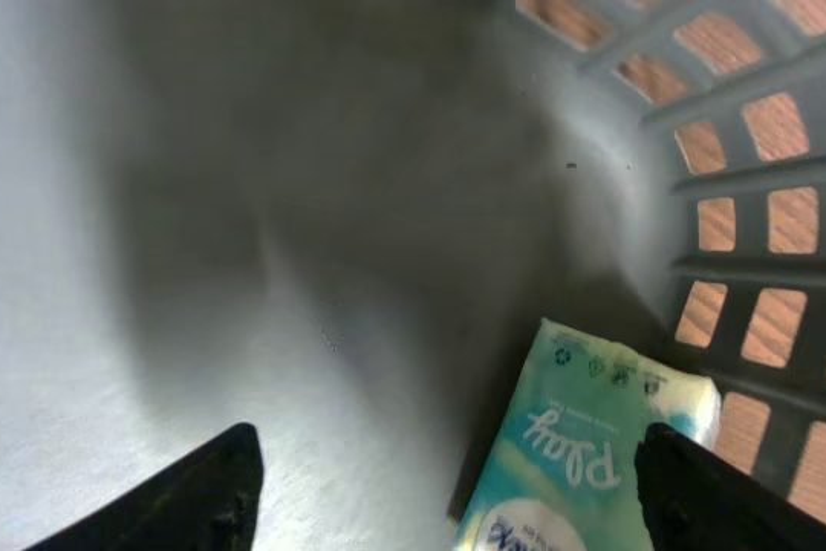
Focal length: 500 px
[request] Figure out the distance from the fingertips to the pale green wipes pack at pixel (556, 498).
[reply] About 56 millimeters straight-line.
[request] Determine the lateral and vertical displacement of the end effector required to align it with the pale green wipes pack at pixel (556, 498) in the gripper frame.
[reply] Go 31 millimeters to the right and 40 millimeters down.
